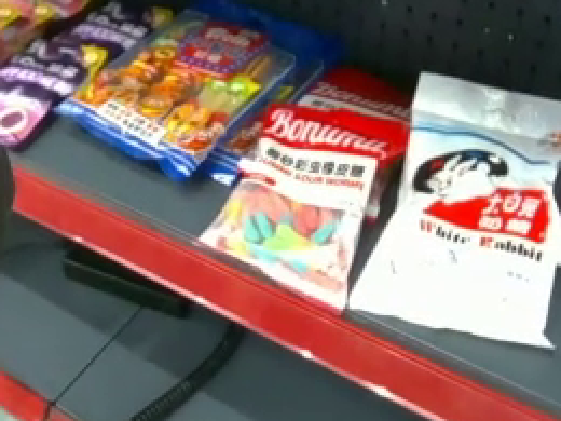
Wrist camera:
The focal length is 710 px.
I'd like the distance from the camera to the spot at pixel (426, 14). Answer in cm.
Roughly 67.1 centimeters.
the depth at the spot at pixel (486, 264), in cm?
Roughly 51.8 centimeters.
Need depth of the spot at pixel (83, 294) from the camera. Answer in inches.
Roughly 40.3 inches.
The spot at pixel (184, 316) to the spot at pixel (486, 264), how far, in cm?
Roughly 56.8 centimeters.
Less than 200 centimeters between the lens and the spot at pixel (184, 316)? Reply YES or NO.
YES.
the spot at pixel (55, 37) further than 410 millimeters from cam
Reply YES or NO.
YES.
